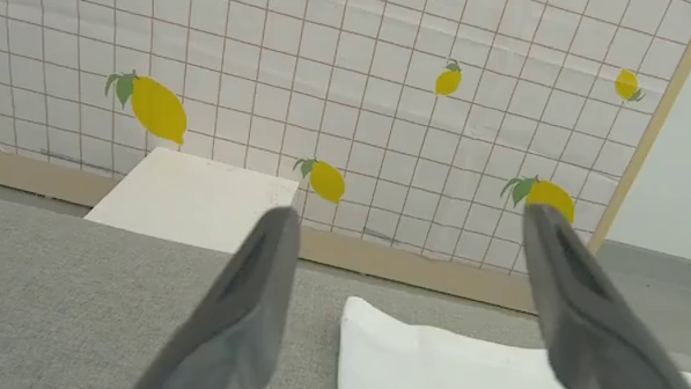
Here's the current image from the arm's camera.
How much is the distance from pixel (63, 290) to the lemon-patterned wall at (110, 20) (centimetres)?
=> About 58.8 cm.
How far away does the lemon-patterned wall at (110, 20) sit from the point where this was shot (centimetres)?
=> 78.5 cm, roughly.
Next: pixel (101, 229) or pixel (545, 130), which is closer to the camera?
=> Pixel (101, 229), by the look of it.
